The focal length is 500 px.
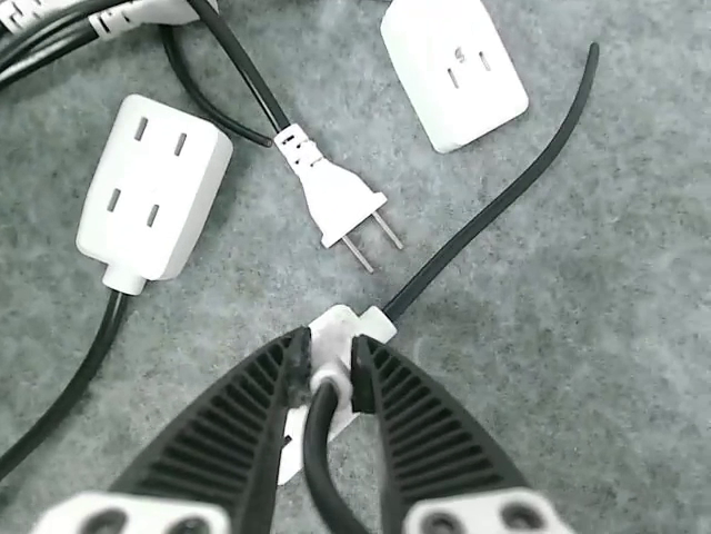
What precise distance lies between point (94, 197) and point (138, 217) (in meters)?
0.013

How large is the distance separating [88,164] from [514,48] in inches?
6.16

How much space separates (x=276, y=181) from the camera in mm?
172

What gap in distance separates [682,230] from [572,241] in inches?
1.67

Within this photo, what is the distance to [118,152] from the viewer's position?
14.6 centimetres

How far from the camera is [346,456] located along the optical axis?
16.2 cm

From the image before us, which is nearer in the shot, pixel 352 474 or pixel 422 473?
pixel 422 473

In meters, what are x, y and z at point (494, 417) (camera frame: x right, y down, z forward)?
(0.048, 0.052, 0.168)

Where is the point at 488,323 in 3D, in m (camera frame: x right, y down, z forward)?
(0.047, 0.021, 0.172)

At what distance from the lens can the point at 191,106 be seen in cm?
17.4

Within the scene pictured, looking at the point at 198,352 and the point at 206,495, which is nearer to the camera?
the point at 206,495

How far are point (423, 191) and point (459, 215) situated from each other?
0.049 feet

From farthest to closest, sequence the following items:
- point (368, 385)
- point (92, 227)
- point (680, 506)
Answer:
point (680, 506), point (92, 227), point (368, 385)

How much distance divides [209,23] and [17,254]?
0.097 m

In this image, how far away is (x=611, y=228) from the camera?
181 mm

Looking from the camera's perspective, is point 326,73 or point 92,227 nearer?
point 92,227

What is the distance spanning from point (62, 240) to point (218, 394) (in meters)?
0.100

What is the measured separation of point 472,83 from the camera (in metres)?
0.160

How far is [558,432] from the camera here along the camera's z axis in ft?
0.556

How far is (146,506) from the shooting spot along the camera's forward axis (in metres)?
0.073

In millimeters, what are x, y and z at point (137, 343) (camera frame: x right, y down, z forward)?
(-68, 26, 163)

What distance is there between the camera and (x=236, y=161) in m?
0.172

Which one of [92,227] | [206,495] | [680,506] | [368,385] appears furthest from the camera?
[680,506]
